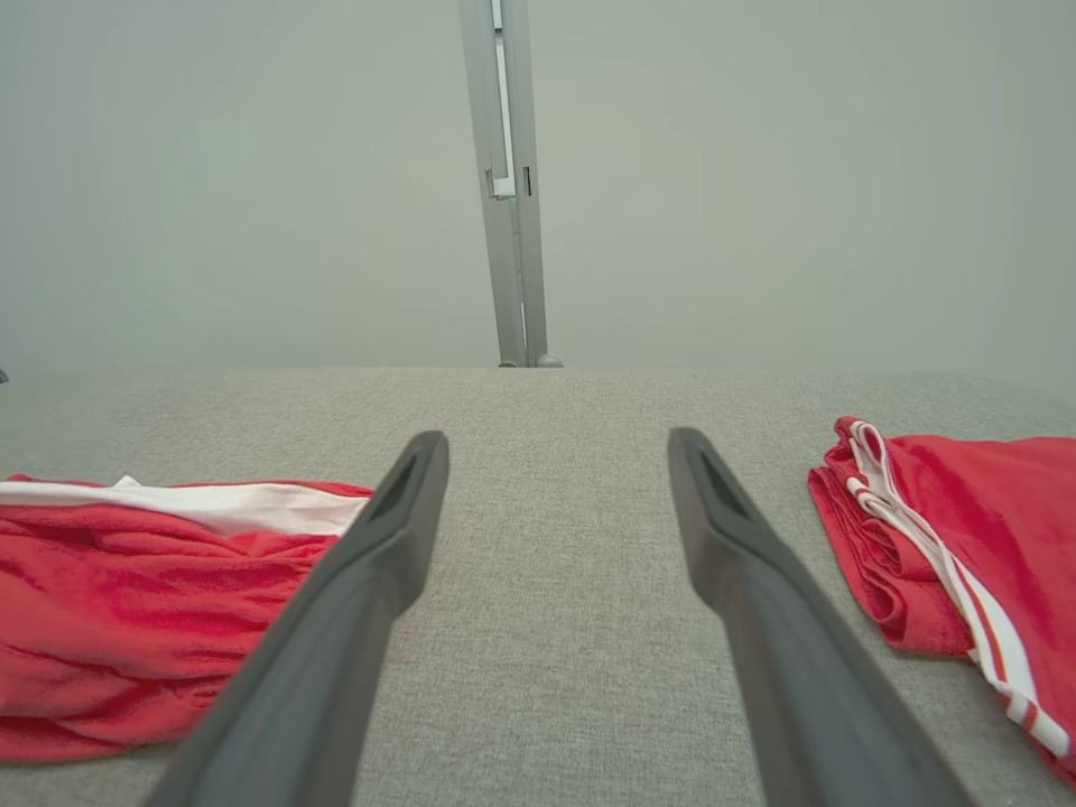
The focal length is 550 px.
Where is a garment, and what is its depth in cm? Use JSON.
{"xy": [52, 609], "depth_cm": 20.2}
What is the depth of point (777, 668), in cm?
6.5
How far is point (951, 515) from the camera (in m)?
0.266
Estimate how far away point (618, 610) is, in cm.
24.6
